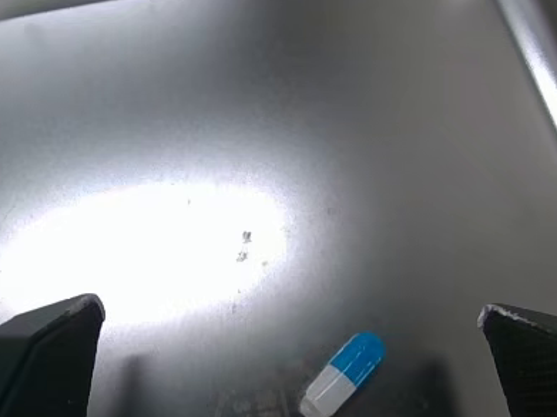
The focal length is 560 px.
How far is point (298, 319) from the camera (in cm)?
11.8
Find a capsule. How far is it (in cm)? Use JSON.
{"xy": [355, 362], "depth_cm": 11.3}
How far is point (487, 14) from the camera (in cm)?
14.6
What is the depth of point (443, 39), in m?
0.145
